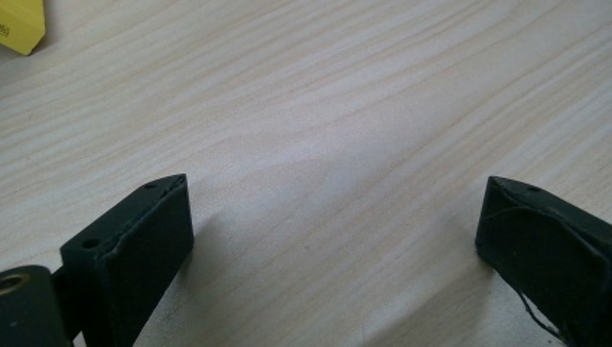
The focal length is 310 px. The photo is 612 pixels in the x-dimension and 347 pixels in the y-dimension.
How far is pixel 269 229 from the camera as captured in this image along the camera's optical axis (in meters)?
0.102

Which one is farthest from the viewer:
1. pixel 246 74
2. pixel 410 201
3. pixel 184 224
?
pixel 246 74

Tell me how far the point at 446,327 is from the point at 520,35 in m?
0.132

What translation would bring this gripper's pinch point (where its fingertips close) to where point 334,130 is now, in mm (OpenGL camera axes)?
(1, 24, -5)

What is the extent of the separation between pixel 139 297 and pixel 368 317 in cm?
6.1

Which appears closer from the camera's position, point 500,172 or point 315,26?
point 500,172

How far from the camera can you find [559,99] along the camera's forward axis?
0.410ft

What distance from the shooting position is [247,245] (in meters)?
0.100

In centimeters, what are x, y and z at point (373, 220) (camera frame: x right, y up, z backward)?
(2.2, -1.5, -10.3)

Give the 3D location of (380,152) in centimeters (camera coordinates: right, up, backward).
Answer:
(2.7, 0.8, -11.5)

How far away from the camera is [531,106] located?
0.405 feet

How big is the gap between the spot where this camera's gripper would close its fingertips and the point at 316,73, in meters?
0.053

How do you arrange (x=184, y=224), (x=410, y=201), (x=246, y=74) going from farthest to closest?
(x=246, y=74)
(x=410, y=201)
(x=184, y=224)

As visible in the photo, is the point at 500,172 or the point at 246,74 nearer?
the point at 500,172

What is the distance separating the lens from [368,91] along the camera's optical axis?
5.00 inches

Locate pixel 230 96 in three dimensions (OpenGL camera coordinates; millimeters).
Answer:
(-30, 31, -127)

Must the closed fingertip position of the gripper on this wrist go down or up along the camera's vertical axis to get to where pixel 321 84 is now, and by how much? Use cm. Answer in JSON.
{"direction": "up", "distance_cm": 4.4}

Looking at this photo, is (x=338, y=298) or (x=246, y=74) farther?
(x=246, y=74)

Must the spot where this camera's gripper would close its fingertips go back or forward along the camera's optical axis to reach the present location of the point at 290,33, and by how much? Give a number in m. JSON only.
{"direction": "forward", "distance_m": 0.029}

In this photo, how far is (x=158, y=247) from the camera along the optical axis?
0.073m

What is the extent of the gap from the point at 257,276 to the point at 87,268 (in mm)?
49

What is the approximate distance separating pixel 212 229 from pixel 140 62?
8.5 cm

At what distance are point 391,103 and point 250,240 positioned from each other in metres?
0.075

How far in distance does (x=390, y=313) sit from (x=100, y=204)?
0.330 ft

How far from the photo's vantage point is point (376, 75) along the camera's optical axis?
131 mm

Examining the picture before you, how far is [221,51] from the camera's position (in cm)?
13.8

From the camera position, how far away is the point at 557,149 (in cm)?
11.4
